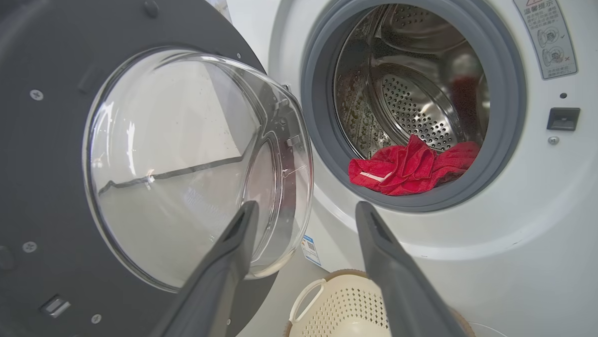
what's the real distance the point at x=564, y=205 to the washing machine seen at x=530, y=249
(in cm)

6.3 cm

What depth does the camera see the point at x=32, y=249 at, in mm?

144 mm

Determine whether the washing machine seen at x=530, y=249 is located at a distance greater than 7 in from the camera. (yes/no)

yes

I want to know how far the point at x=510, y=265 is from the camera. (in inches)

11.2 in

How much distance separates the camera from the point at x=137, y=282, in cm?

19.8 cm

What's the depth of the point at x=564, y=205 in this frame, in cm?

22.6 cm

